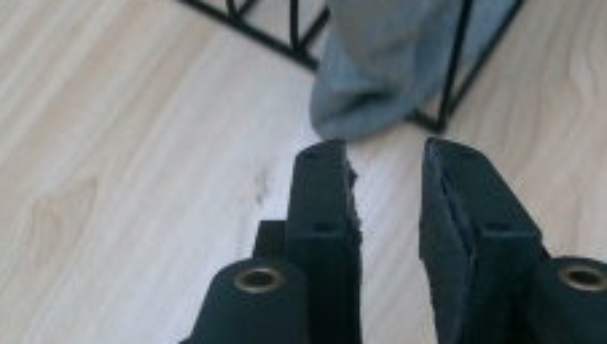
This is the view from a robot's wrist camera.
Tell me the distance between the rack at x=218, y=9 and pixel x=218, y=321. [centimeters] Answer: Around 19.8cm.
Looking at this photo, what's the depth of pixel x=307, y=235 (centimeters)? Answer: Around 8.1cm.
